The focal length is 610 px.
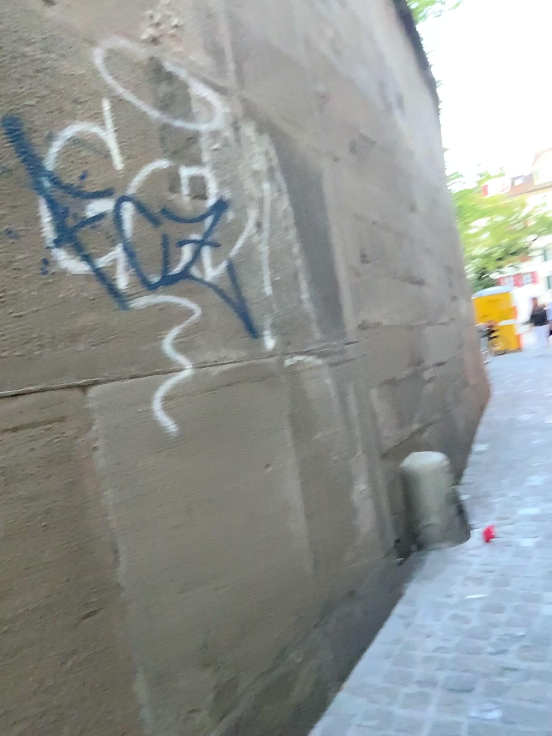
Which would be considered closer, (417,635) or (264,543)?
(264,543)

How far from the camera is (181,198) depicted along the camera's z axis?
1.79 metres

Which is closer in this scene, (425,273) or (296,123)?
(296,123)

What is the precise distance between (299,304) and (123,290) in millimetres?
913

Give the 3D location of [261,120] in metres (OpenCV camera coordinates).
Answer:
(-0.05, -0.87, 2.22)

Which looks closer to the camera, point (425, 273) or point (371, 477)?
point (371, 477)

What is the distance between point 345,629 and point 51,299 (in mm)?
1638

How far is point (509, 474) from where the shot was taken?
163 inches

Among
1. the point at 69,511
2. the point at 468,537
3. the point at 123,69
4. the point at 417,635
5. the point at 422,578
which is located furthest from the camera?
the point at 468,537

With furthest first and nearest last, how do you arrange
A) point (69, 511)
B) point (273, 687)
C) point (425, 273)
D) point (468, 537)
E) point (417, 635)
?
point (425, 273)
point (468, 537)
point (417, 635)
point (273, 687)
point (69, 511)

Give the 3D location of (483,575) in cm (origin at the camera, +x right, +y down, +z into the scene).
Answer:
(93, 96, 273)

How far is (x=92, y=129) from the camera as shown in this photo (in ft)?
4.88

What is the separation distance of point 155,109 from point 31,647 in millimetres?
1425

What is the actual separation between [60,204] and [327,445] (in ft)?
4.38

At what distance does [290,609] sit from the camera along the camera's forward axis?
1981mm

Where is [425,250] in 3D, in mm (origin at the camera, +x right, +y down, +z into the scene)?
(1020, -743, 4148)

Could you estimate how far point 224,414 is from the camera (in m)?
1.80

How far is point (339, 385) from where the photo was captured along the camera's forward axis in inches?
99.1

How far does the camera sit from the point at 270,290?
82.8 inches

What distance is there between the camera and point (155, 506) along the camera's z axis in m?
1.51

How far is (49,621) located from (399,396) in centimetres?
260

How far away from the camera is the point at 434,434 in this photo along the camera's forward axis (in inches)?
147

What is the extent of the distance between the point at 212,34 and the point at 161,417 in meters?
1.20
